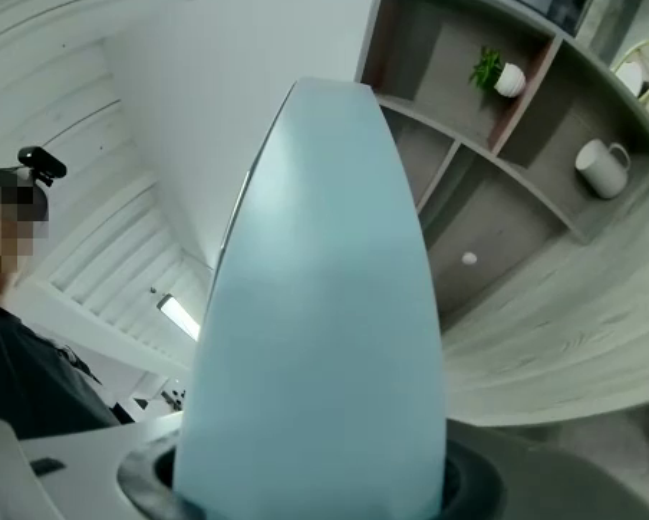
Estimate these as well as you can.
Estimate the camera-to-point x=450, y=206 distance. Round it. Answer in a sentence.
Point x=450, y=206 sits about 0.6 m away.
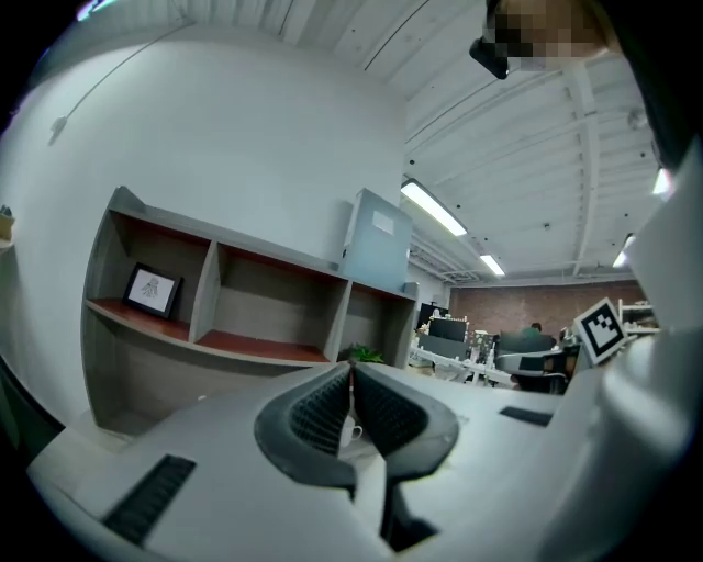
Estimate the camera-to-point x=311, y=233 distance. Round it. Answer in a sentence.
Point x=311, y=233 sits about 0.5 m away.
